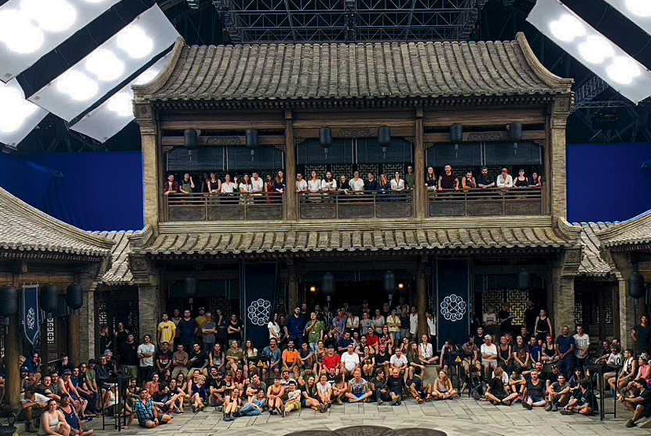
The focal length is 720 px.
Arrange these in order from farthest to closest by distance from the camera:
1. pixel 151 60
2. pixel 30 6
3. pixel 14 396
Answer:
pixel 151 60 → pixel 30 6 → pixel 14 396

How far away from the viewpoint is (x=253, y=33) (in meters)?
30.9

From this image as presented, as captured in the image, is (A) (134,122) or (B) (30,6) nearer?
(B) (30,6)

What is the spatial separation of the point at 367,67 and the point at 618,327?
35.2ft

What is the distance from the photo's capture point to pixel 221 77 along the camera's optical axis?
72.3ft

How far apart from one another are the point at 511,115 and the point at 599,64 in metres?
8.38

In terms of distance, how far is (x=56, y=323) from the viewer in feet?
64.0

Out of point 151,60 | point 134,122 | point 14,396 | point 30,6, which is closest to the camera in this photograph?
point 14,396

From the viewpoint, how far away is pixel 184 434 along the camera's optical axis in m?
14.2

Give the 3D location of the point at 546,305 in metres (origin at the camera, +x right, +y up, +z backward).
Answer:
(6.26, -2.46, -20.07)

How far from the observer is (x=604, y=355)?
1707cm

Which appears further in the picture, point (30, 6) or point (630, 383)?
point (30, 6)

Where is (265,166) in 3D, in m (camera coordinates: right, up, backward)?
(-1.76, 1.53, -21.68)

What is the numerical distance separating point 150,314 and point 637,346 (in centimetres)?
1249

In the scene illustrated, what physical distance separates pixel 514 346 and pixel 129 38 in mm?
17641

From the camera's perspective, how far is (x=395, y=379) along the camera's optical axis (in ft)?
55.6

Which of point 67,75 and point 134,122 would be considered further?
point 134,122

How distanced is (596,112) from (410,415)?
75.7 feet

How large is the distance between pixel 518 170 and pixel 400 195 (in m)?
3.75

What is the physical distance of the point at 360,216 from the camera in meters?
20.7

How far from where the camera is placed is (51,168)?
33440 mm

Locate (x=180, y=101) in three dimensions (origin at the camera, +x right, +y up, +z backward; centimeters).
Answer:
(-401, 321, -2045)

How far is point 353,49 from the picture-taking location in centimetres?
2371
